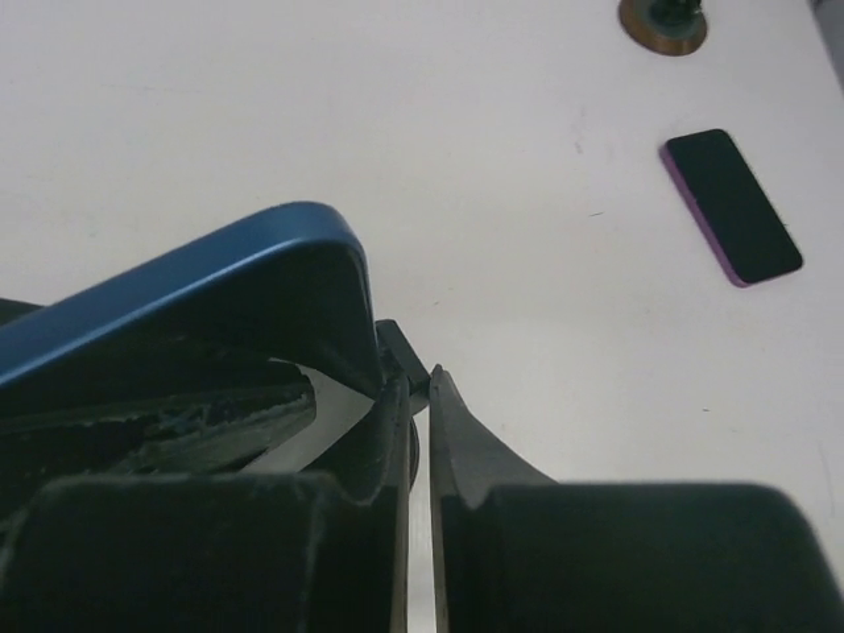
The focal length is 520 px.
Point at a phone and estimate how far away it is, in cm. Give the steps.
Position in the image: (740, 223)
Edges: (689, 134), (771, 277)
Apparent size = √((771 - 689)² + (277 - 134)²) = 165 px
Actual size ≈ 14.5 cm
Depth = focal length × actual size / apparent size = 520 × 14.5 / 165 = 45.7 cm
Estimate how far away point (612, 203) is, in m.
0.43
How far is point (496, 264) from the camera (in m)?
0.40
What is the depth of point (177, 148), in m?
0.41
